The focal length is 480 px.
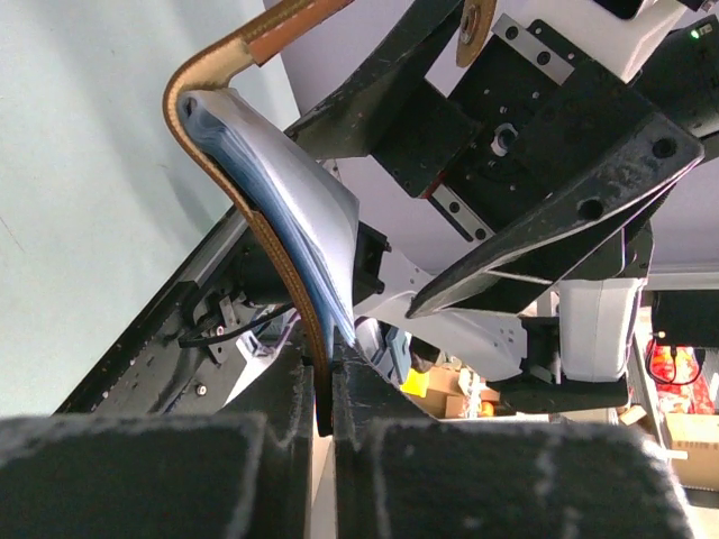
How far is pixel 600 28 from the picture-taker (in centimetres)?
21.4

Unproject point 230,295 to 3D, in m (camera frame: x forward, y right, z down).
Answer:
(0.475, -0.129, 0.026)

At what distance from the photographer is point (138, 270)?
1.243 feet

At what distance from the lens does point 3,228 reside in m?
0.278

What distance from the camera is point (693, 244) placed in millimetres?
701

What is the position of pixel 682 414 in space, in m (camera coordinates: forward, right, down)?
(3.776, 2.442, 1.104)

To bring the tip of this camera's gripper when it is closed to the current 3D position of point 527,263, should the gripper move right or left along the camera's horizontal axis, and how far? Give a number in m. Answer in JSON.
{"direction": "right", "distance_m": 0.082}

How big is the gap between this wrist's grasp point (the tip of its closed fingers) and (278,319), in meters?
0.439

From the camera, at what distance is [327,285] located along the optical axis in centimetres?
10.6

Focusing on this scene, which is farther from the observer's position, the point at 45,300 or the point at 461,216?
the point at 45,300

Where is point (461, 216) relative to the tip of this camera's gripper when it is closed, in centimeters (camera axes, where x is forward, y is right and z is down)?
(10.9, 6.3, -4.7)

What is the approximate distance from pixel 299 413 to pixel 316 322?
0.091 ft

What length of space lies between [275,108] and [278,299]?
25.9 cm

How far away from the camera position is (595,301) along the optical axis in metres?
0.389

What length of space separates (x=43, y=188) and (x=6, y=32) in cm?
9.6

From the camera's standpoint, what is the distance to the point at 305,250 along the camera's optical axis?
0.335ft

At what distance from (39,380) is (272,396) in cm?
28.7

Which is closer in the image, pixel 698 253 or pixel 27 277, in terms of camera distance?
pixel 27 277

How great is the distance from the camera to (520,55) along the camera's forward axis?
231mm

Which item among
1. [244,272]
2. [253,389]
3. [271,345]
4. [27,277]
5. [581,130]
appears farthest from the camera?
[271,345]

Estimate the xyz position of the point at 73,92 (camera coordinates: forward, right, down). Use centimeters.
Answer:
(32.8, -20.2, -12.5)

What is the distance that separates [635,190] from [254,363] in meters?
0.425

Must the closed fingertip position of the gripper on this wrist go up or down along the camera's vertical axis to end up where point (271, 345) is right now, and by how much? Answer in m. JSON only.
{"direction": "down", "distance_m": 0.069}

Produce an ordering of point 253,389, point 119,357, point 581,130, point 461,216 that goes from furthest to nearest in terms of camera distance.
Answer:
1. point 119,357
2. point 461,216
3. point 581,130
4. point 253,389

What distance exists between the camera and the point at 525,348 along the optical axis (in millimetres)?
520

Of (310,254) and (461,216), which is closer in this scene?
(310,254)

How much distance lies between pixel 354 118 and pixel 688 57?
0.555 feet
